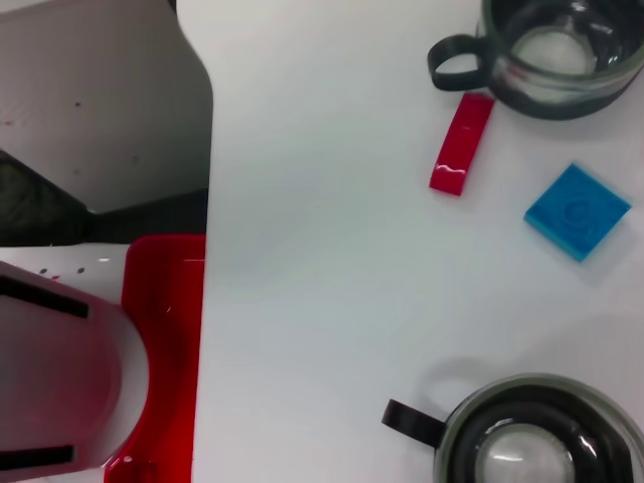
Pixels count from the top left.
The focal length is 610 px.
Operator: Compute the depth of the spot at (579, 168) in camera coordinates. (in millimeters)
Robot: 282 mm
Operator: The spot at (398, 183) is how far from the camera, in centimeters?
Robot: 30.1 cm
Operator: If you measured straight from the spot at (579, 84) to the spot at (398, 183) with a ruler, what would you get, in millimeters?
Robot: 90 mm
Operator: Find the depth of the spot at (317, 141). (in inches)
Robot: 12.4 in
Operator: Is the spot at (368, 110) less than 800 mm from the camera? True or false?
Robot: true
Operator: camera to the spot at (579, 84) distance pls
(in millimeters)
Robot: 258 mm
